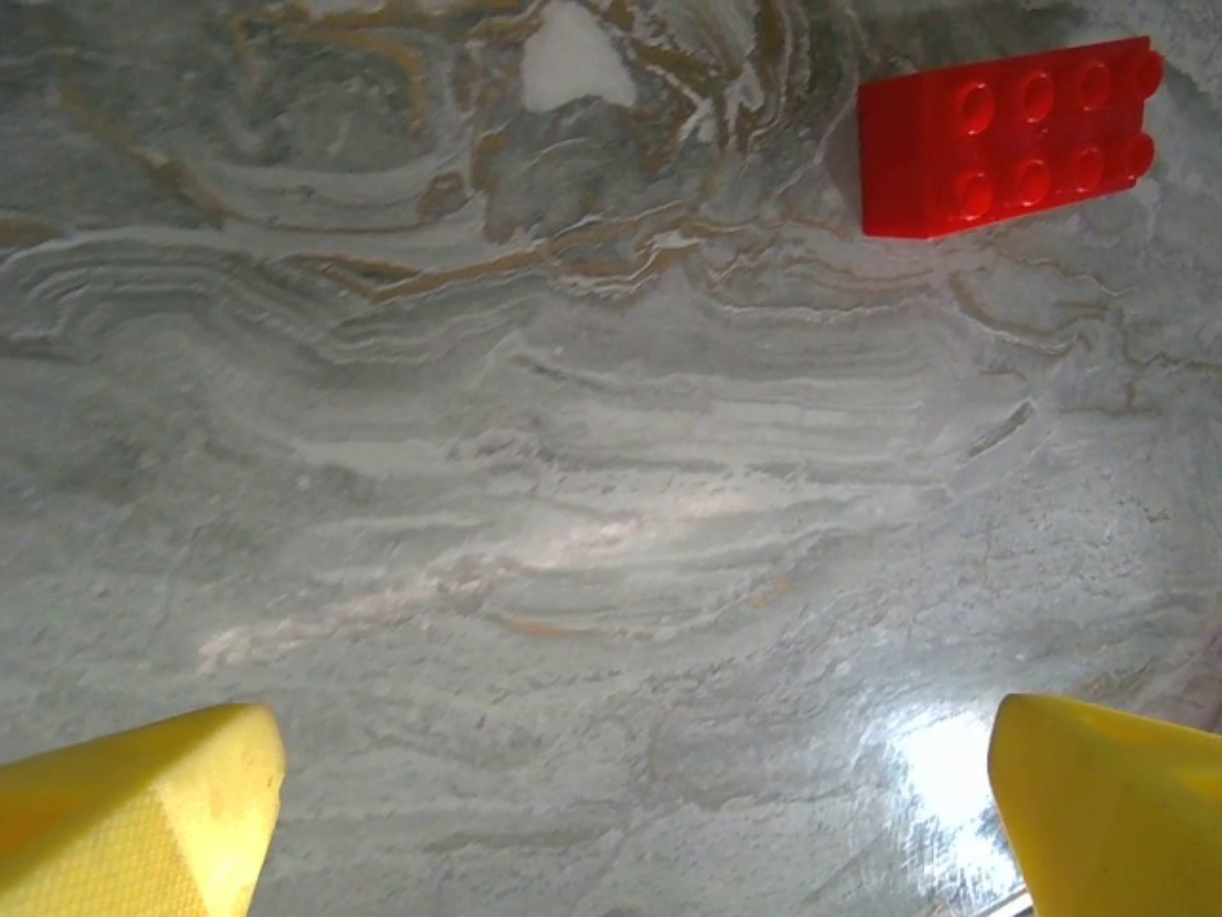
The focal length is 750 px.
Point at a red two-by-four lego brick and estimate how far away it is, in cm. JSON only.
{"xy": [974, 144], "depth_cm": 14.6}
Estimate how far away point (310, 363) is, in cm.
13.1
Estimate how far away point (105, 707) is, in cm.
13.4
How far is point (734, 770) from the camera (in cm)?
20.4
